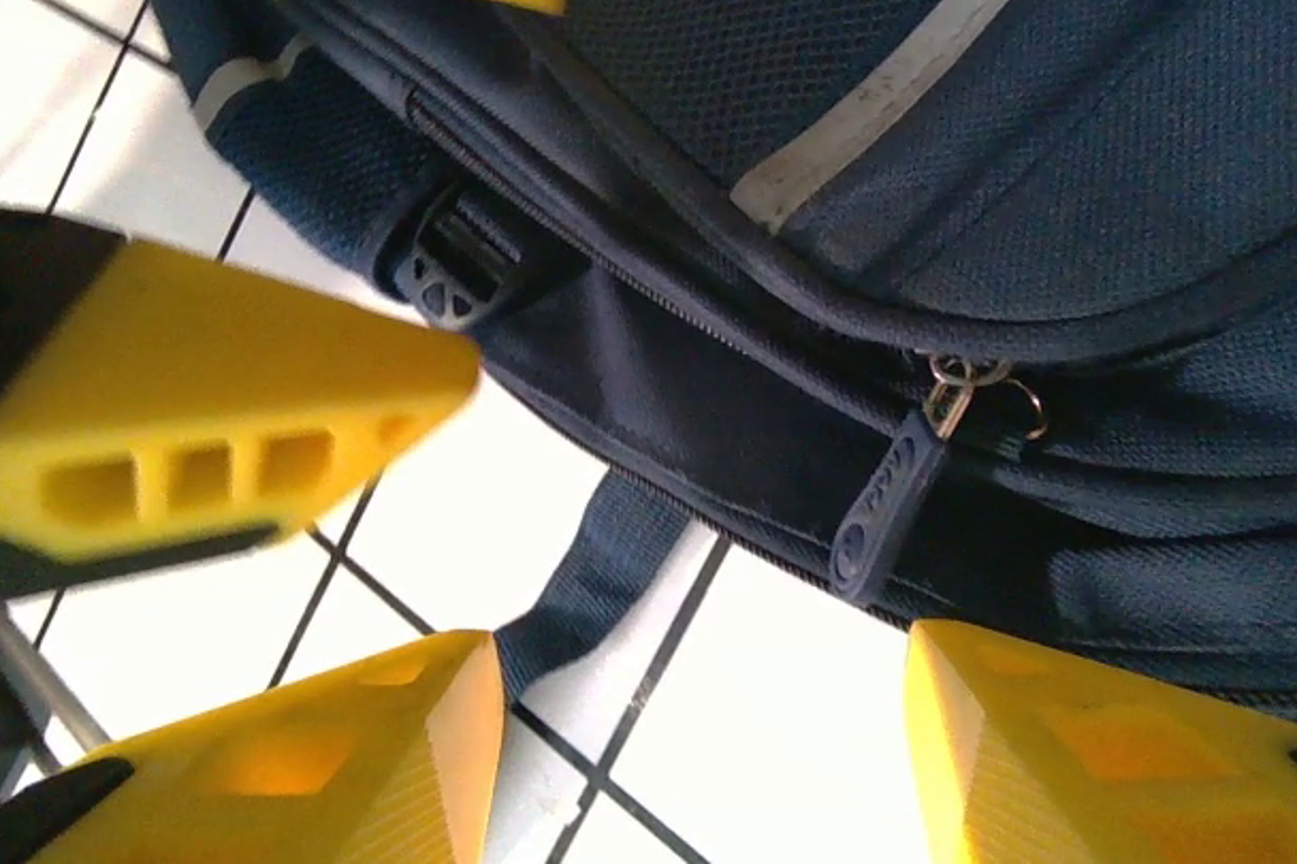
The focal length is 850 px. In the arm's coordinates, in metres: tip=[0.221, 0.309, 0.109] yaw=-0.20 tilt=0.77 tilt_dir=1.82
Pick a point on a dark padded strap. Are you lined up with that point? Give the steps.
Dark padded strap: pixel (630, 528)
Spot straight below the gripper: (876, 607)
Offset right in the image ~ -0.058 m
Offset up in the image ~ 0.018 m
Image right, in the arm's axes = (cos(yaw), sin(yaw)) = (cos(-0.20), sin(-0.20)) = (0.980, -0.199)
Image up, in the arm's axes = (-sin(yaw), cos(yaw)) = (0.199, 0.980)
Move = offset right * image right + offset up * image up = -0.058 * (0.980, -0.199) + 0.018 * (0.199, 0.980) = (-0.053, 0.029) m
New position = tip + move = (0.221, 0.309) + (-0.053, 0.029) = (0.168, 0.338) m
Length of the move = sqrt((-0.053)**2 + 0.029**2) = 0.060 m
Lined up (within 0.02 m)? 0.060 >= 0.02, so no
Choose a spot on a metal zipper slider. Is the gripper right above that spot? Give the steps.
Metal zipper slider: pixel (873, 534)
Spot straight below the gripper: (876, 607)
Offset right in the image ~ 0.013 m
Offset up in the image ~ 0.014 m
Image right, in the arm's axes = (cos(yaw), sin(yaw)) = (cos(-0.20), sin(-0.20)) = (0.980, -0.199)
Image up, in the arm's axes = (-sin(yaw), cos(yaw)) = (0.199, 0.980)
Move = offset right * image right + offset up * image up = 0.013 * (0.980, -0.199) + 0.014 * (0.199, 0.980) = (0.016, 0.011) m
New position = tip + move = (0.221, 0.309) + (0.016, 0.011) = (0.237, 0.320) m
Length of the move = sqrt(0.016**2 + 0.011**2) = 0.019 m
Lined up (within 0.02 m)? 0.019 < 0.02, so yes
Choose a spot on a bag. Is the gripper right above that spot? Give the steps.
Bag: pixel (877, 122)
Spot straight below the gripper: (876, 607)
Offset right in the image ~ 0.022 m
Offset up in the image ~ 0.067 m
Image right, in the arm's axes = (cos(yaw), sin(yaw)) = (cos(-0.20), sin(-0.20)) = (0.980, -0.199)
Image up, in the arm's axes = (-sin(yaw), cos(yaw)) = (0.199, 0.980)
Move = offset right * image right + offset up * image up = 0.022 * (0.980, -0.199) + 0.067 * (0.199, 0.980) = (0.035, 0.061) m
New position = tip + move = (0.221, 0.309) + (0.035, 0.061) = (0.256, 0.370) m
Length of the move = sqrt(0.035**2 + 0.061**2) = 0.070 m
Lined up (within 0.02 m)? 0.070 >= 0.02, so no
